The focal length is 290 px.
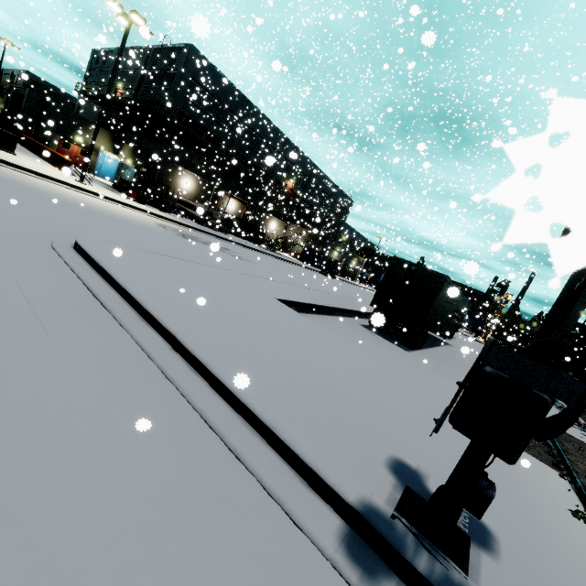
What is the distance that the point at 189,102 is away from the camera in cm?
2947

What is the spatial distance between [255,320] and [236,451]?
3897mm

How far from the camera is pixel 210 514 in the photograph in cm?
236

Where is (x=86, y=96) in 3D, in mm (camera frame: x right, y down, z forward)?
(-24532, -23335, 34812)

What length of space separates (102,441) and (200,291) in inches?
189

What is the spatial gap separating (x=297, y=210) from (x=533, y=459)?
152ft

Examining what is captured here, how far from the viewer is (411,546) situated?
2516 mm

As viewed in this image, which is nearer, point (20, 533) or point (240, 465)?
point (20, 533)

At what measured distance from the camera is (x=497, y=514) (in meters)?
3.58

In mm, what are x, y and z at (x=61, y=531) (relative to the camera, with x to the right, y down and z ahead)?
(-1458, 1504, 1848)

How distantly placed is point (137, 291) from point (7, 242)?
2.94 m

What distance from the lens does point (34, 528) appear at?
5.93ft

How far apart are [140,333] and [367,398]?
155 inches

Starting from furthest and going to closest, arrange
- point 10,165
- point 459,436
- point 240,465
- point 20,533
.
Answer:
point 10,165 → point 459,436 → point 240,465 → point 20,533

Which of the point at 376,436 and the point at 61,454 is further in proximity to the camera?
the point at 376,436

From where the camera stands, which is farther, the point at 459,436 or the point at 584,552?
the point at 459,436

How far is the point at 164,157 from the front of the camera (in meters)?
28.7

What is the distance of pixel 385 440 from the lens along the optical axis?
4.11 m

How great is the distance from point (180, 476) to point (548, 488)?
605cm

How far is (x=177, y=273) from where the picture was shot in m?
7.83

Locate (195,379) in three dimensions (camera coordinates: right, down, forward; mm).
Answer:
(-1288, 1143, 3871)

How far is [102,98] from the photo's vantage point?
29.9 meters

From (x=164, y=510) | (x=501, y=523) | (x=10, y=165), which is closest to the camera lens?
(x=164, y=510)
